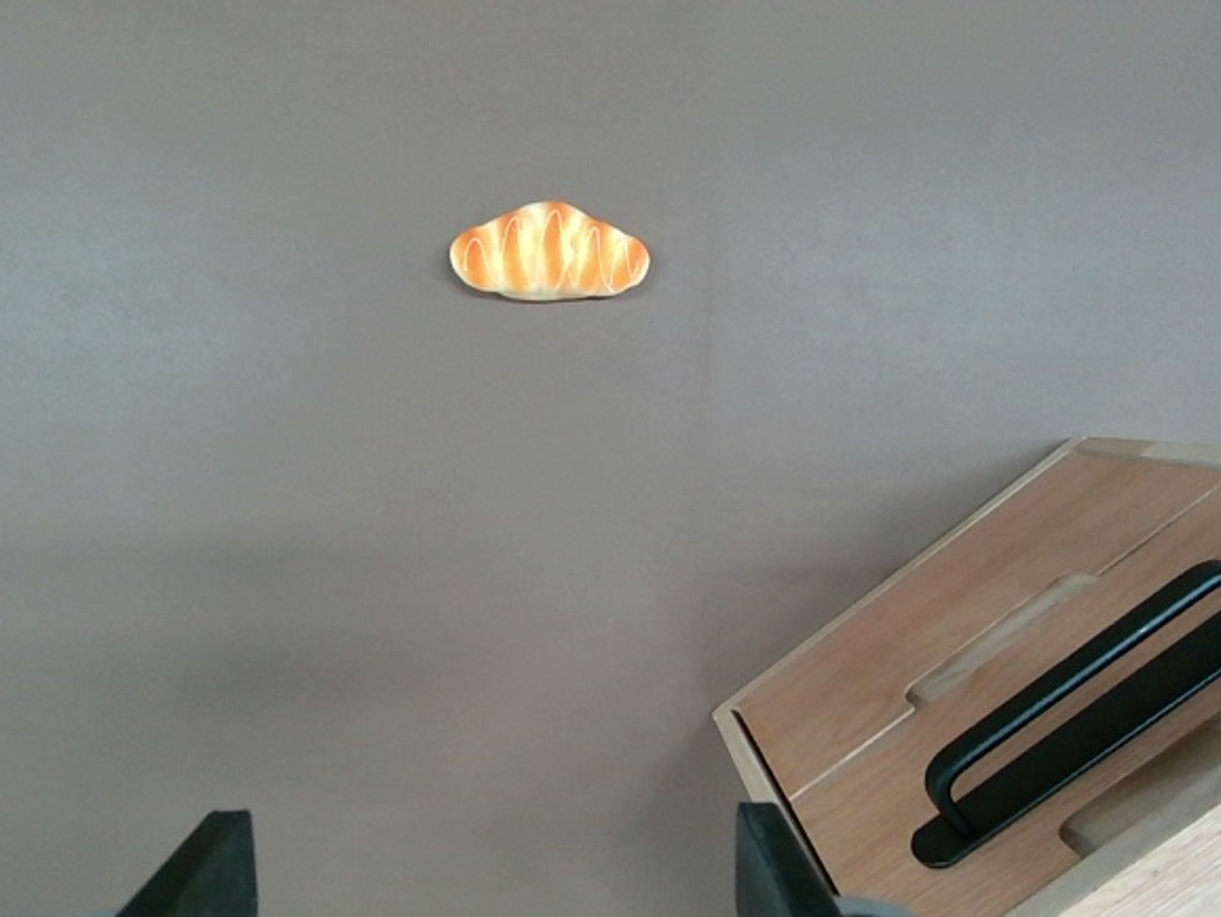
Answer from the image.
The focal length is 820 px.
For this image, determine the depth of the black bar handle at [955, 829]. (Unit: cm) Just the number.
35.6

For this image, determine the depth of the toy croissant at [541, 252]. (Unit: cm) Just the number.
55.8

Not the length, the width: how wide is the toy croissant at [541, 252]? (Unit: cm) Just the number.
6.5

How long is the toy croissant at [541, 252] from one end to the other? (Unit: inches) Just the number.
5.3

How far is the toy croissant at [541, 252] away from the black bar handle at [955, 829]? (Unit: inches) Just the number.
16.5

